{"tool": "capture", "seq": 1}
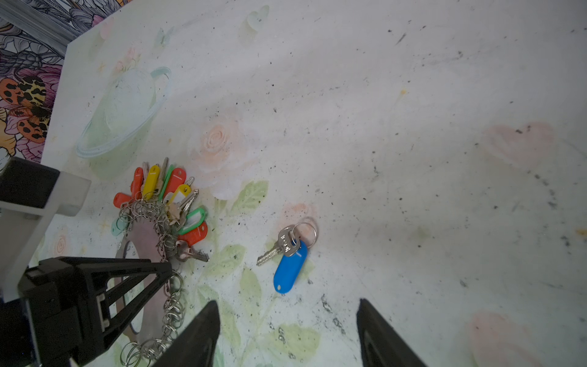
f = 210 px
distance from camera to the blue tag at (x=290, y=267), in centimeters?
18.9
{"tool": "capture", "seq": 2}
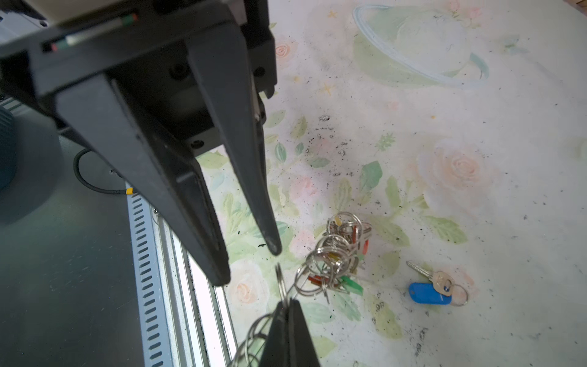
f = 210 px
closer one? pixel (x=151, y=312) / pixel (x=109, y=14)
pixel (x=109, y=14)
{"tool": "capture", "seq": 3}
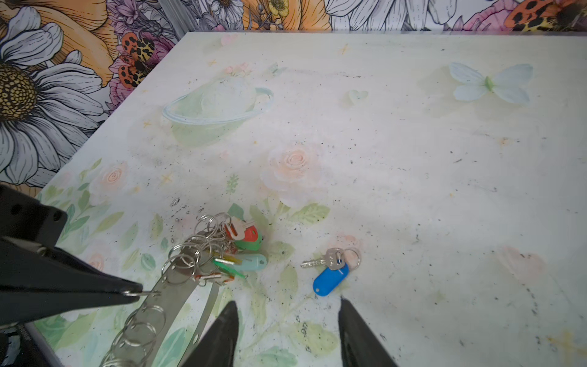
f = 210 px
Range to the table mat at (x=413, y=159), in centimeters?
28.7
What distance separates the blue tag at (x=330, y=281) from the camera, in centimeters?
23.7
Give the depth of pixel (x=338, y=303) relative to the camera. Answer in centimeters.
23.3
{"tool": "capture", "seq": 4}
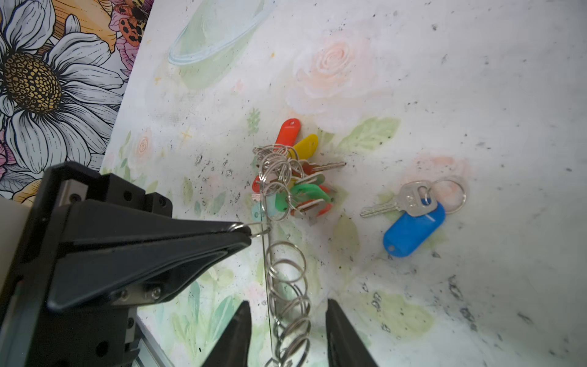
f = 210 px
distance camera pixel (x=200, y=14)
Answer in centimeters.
37.5
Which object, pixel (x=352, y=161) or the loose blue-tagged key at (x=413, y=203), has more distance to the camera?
pixel (x=352, y=161)
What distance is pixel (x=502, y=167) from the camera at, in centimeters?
13.6
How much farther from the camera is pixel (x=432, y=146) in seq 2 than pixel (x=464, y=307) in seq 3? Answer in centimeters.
10.5
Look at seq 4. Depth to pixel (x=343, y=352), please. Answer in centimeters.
6.4
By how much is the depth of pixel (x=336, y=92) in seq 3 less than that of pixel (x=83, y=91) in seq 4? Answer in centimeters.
10.4
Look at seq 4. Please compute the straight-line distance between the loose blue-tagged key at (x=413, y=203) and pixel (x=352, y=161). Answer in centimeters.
5.9
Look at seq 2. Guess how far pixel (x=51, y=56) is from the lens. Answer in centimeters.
7.0
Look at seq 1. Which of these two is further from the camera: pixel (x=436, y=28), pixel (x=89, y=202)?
pixel (x=89, y=202)
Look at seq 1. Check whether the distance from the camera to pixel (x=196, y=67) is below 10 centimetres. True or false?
false
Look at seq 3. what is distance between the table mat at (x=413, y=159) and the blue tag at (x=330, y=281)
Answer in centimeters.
19.5
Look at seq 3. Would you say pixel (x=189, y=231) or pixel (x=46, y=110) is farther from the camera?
pixel (x=46, y=110)
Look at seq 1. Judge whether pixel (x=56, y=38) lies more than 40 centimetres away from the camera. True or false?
true
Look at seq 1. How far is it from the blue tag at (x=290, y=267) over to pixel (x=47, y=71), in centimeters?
80.6
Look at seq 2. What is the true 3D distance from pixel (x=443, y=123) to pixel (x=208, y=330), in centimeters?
44.9
